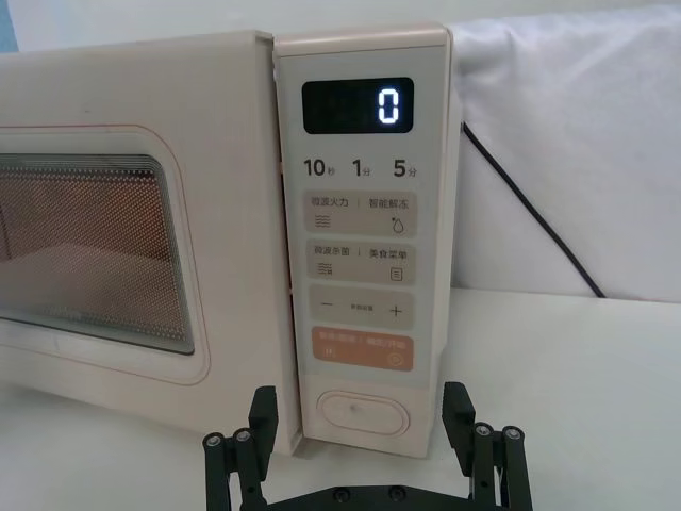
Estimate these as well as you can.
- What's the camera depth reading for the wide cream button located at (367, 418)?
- 10.0 in
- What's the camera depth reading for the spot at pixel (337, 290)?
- 9.0 in
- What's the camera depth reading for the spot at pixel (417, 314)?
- 8.7 in
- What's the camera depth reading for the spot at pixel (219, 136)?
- 8.5 in
